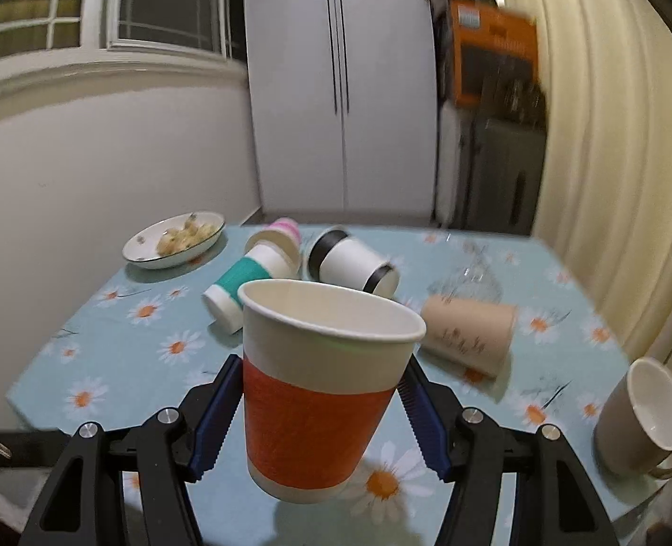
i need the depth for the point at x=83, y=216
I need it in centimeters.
53.1 centimeters.
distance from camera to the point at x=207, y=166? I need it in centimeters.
112.7 centimeters.
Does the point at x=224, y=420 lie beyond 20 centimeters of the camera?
No.
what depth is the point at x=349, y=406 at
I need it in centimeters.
8.7 centimeters.
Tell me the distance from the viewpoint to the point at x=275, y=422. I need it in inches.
3.5 inches.
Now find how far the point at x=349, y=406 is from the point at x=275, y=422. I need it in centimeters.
2.7 centimeters.
